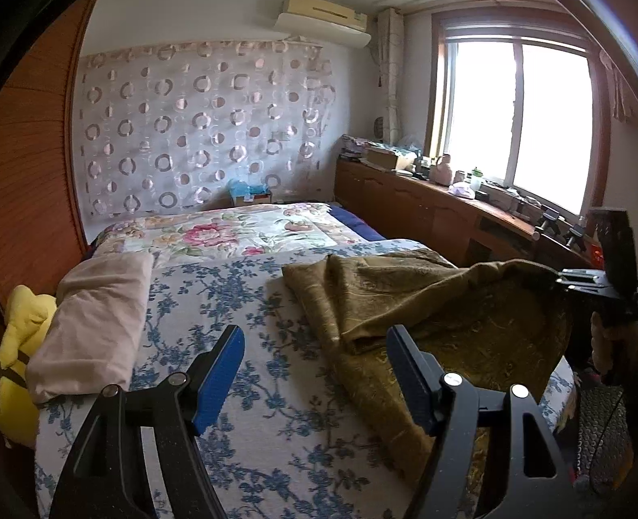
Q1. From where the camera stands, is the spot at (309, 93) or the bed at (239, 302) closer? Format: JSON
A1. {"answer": "bed at (239, 302)"}

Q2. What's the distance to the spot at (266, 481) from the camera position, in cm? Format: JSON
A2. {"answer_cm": 12.7}

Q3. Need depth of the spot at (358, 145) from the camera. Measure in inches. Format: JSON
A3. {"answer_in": 81.3}

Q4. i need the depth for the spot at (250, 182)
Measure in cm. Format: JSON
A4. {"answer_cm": 202.4}

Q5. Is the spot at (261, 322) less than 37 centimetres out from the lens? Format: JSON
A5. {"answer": true}

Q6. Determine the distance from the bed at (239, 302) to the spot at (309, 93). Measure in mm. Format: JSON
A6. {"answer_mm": 2161}

